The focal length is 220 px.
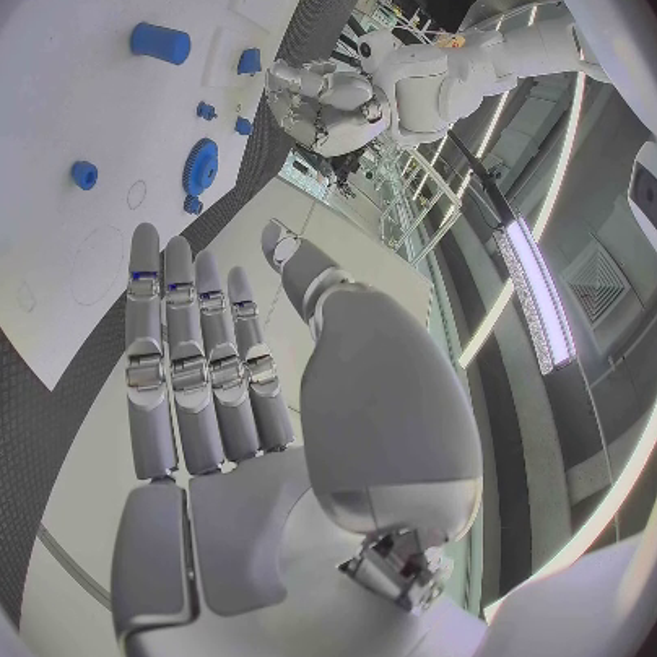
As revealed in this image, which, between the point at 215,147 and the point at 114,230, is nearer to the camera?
the point at 114,230

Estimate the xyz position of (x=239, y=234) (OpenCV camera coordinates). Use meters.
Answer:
(-0.548, -0.471, 1.255)

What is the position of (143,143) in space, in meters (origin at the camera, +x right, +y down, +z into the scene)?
(-0.151, -0.126, 0.117)

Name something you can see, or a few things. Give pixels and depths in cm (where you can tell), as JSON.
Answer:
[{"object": "gear", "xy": [200, 166], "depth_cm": 20.9}, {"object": "cylinder", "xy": [158, 43]}]

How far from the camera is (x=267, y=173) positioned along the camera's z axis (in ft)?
1.941

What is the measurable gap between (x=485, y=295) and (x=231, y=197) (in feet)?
8.723

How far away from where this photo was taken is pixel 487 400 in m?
2.016

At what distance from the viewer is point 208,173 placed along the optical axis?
22.7cm

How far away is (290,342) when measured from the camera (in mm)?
1333

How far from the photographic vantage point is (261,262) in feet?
4.247

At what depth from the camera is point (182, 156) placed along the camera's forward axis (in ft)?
0.596

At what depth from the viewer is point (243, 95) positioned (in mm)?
224

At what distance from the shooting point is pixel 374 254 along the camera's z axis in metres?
1.507

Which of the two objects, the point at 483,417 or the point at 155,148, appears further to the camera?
the point at 483,417

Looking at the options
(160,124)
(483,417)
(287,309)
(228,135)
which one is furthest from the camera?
(483,417)

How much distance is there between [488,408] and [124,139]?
9.087 ft

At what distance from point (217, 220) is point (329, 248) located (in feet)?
3.546

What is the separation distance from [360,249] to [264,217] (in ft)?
2.193
